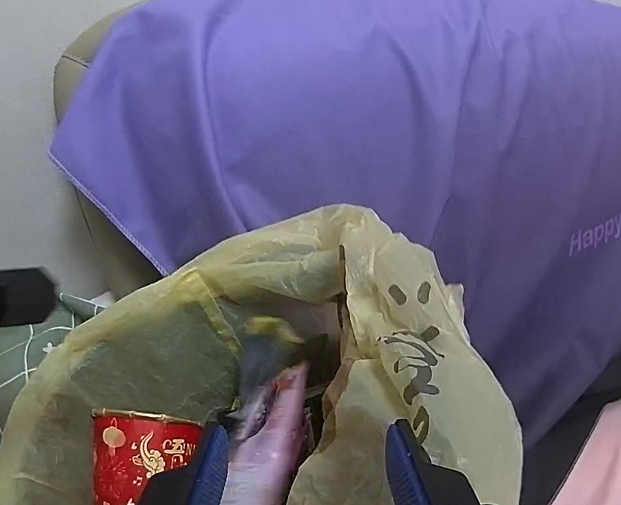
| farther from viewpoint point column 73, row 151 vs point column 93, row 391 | point column 73, row 151 |
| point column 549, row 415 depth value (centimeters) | 39.1 |
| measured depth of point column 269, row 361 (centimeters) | 24.6 |
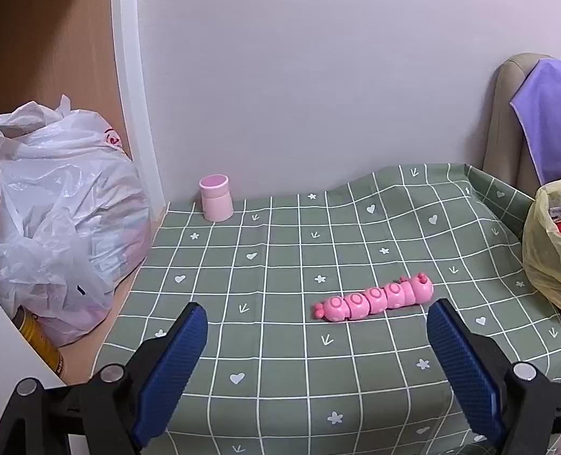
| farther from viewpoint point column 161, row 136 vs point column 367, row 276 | point column 161, row 136 |
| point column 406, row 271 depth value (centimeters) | 42.1 |
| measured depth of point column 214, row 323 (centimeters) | 36.8 |
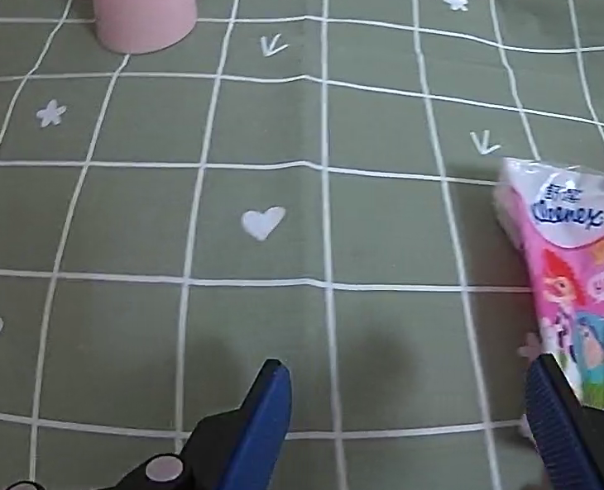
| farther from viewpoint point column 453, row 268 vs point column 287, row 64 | point column 287, row 64 |
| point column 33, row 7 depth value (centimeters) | 23.9 |
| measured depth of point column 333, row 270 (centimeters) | 17.4 |
